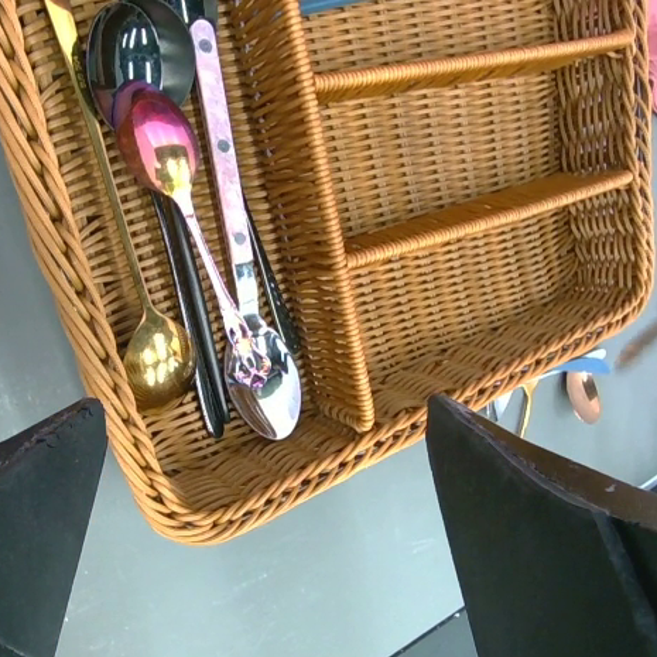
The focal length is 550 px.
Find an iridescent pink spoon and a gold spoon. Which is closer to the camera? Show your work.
Iridescent pink spoon: pixel (157, 140), depth ≈ 24.4 cm
Gold spoon: pixel (160, 359), depth ≈ 27.2 cm
Comparison: 24.4 < 27.2
Closer to the camera: iridescent pink spoon
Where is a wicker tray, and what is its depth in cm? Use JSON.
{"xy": [445, 151], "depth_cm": 36.1}
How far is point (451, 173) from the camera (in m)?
0.365
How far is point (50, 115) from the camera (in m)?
0.242
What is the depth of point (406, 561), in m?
0.403
